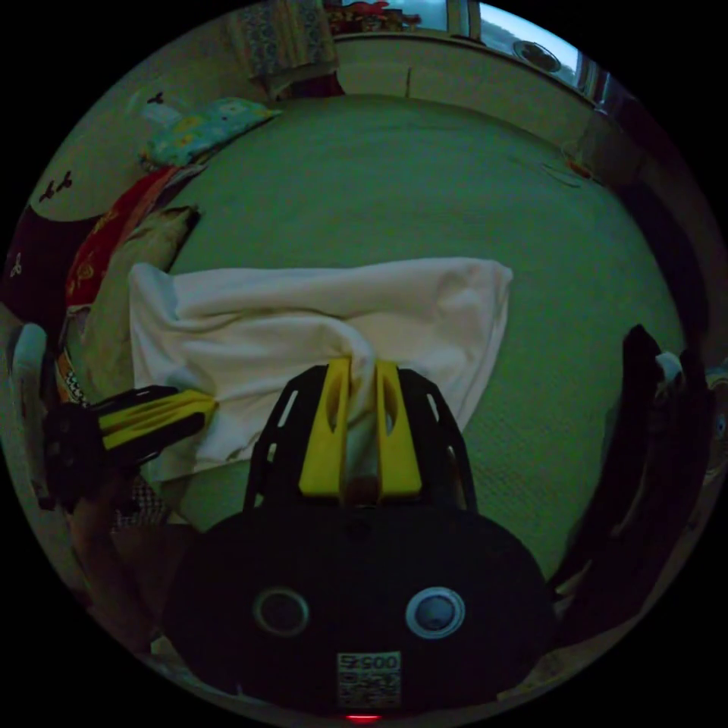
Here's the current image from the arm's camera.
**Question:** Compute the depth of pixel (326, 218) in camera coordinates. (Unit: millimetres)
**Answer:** 303 millimeters or so.

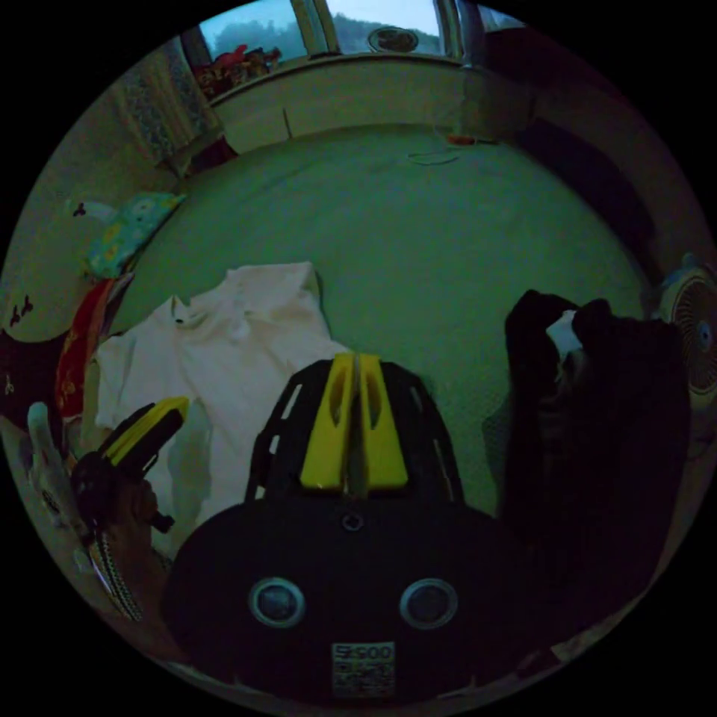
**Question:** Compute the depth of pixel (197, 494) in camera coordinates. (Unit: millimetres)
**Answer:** 282 millimeters or so.

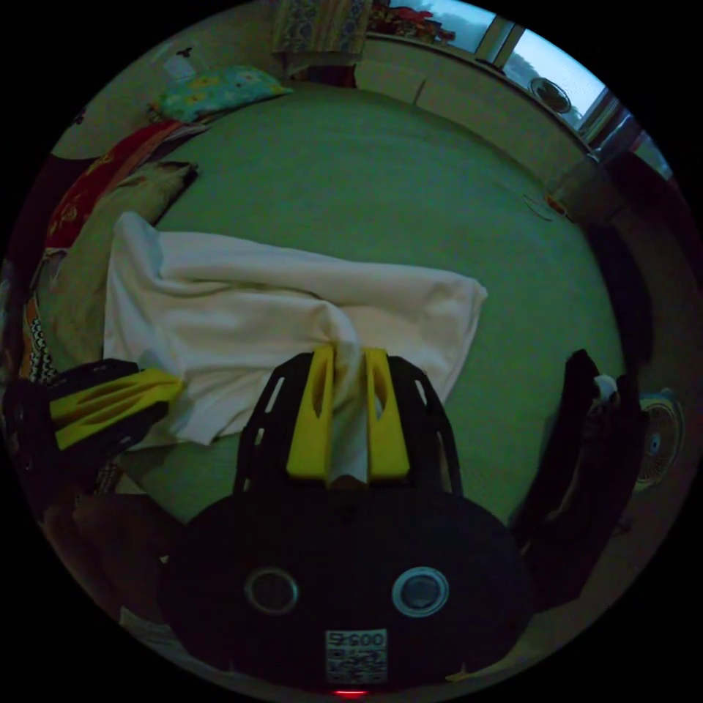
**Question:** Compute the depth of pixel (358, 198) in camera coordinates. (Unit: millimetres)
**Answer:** 316 millimeters or so.

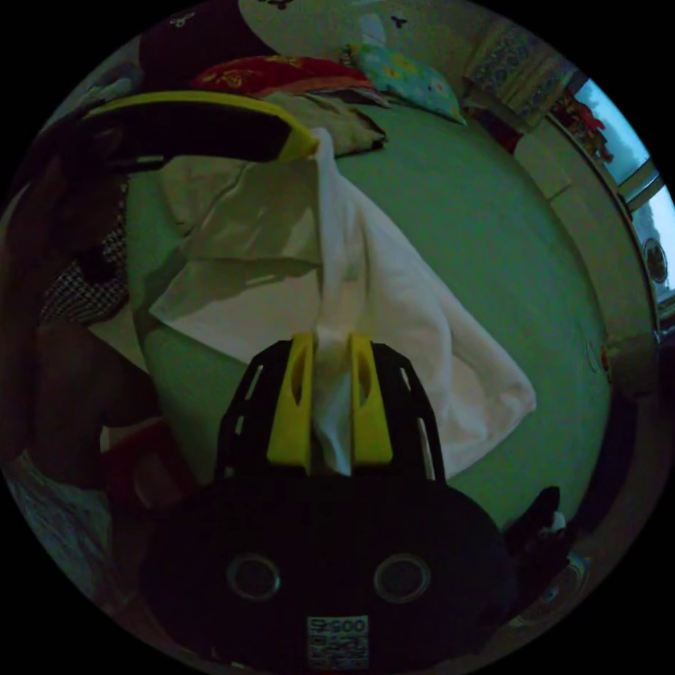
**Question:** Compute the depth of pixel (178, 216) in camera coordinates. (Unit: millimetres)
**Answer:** 291 millimeters or so.

